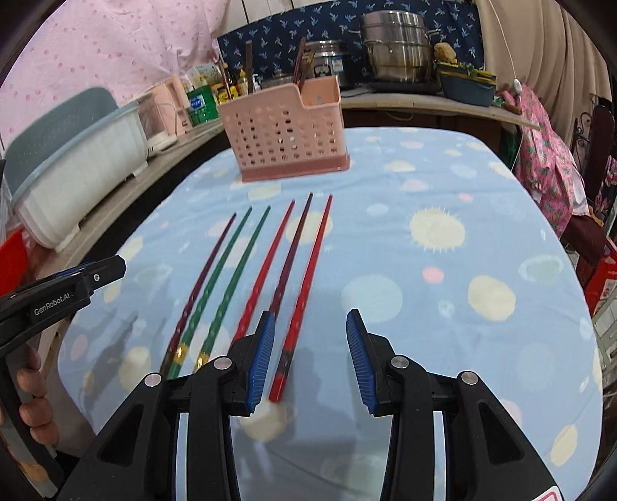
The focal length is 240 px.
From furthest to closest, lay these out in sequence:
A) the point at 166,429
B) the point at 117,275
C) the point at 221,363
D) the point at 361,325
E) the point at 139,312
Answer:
the point at 139,312
the point at 117,275
the point at 361,325
the point at 221,363
the point at 166,429

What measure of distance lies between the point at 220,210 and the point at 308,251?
0.578 ft

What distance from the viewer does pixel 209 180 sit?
0.438 m

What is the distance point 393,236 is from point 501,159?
892 millimetres

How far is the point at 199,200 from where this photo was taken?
0.380 metres

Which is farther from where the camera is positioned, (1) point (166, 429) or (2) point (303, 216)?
(2) point (303, 216)

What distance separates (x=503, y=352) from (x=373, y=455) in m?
0.115

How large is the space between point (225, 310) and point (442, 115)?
864 mm

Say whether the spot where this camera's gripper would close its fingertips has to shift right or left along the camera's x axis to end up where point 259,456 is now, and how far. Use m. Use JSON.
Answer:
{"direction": "left", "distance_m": 0.034}

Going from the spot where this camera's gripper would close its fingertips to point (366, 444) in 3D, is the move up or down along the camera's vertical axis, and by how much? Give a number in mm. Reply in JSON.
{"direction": "down", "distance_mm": 75}

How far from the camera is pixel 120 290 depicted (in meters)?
0.260

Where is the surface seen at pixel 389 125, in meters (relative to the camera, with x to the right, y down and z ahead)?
(0.276, -0.464, 0.706)

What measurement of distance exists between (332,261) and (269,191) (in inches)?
6.82

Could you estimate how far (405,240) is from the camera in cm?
21.8

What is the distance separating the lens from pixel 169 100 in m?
0.597

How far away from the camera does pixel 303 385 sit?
5.73 inches

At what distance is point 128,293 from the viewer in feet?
0.824

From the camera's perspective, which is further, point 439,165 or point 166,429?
point 439,165

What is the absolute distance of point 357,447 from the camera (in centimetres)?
10.9

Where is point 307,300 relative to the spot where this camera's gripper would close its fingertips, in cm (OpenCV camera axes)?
(-0.4, -0.3, 6.5)

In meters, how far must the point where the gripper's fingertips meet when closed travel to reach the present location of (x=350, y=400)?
0.059

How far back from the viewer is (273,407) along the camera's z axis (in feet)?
0.450

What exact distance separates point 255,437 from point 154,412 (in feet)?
0.342

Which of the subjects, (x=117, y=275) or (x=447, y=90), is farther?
(x=447, y=90)

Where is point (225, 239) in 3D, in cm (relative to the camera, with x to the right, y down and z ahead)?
(-10.3, -2.3, 27.8)

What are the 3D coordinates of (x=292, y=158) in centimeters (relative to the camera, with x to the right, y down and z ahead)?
(-2.8, -15.2, 34.2)

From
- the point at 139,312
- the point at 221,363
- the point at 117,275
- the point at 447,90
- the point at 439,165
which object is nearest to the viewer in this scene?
the point at 221,363
